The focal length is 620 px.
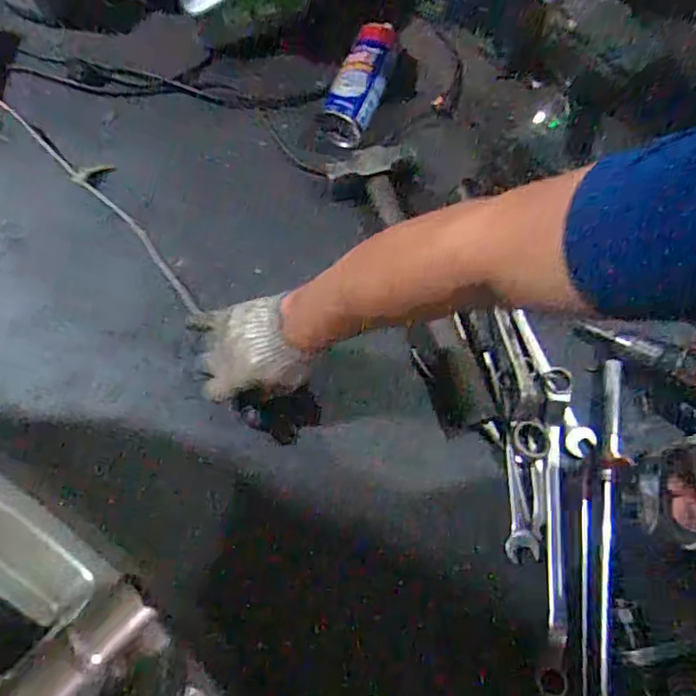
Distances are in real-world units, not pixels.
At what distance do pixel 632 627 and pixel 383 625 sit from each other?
9.90 inches

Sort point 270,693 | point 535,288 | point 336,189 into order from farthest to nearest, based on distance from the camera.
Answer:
1. point 336,189
2. point 535,288
3. point 270,693

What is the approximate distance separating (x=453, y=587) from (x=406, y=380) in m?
0.229

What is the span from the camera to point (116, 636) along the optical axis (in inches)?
9.90

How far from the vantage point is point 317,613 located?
664mm

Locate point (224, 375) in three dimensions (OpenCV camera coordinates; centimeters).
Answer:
(-13.4, 2.9, 67.8)

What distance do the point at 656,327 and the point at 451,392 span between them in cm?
23.3

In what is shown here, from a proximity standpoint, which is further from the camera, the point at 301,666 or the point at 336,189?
the point at 336,189

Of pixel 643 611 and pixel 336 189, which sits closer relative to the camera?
pixel 643 611

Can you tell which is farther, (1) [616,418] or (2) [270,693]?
(1) [616,418]

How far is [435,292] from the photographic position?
669 mm

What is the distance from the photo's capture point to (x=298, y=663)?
638mm

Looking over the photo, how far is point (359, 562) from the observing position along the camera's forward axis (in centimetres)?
68.7

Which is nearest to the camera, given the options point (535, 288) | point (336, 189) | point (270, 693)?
point (270, 693)

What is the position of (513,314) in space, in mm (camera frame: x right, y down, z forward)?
(183, -37, 688)

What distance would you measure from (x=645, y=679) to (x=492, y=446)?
265mm

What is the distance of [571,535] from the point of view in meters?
0.675

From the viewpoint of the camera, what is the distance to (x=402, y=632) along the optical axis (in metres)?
0.656

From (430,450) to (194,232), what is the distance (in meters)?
0.398

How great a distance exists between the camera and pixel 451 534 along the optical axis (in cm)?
69.4

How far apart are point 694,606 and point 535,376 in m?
0.276

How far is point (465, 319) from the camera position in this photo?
2.256ft

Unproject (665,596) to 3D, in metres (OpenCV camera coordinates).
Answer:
(0.320, 0.251, 0.631)
